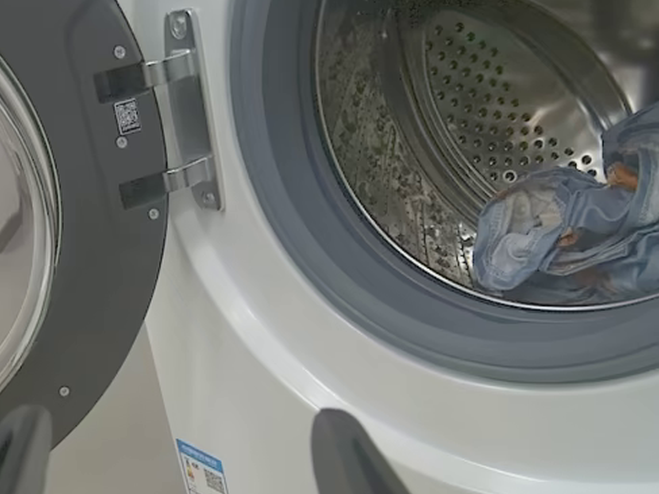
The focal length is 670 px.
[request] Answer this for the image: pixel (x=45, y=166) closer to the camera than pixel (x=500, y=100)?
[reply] Yes.
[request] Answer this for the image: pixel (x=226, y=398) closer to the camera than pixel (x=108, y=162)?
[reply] No.
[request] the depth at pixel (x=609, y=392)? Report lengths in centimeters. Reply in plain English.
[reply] It's about 39.2 cm away.
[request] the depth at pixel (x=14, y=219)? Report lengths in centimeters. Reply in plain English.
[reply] I'd say 38.5 cm.
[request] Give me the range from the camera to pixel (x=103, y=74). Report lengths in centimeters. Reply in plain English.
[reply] Estimated at 40.9 cm.
